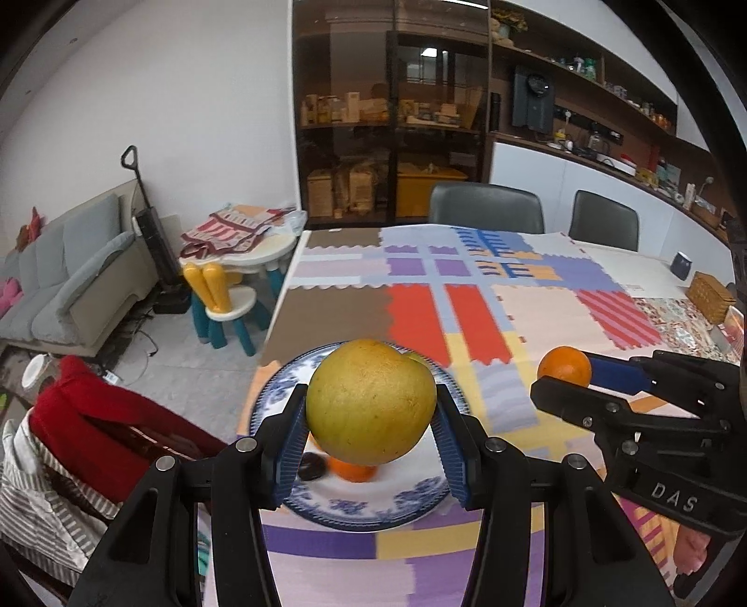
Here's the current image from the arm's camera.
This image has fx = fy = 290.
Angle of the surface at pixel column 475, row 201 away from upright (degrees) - 31°
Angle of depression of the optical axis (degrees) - 37°
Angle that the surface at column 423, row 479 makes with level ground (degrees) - 17°
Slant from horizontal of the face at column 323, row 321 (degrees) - 0°
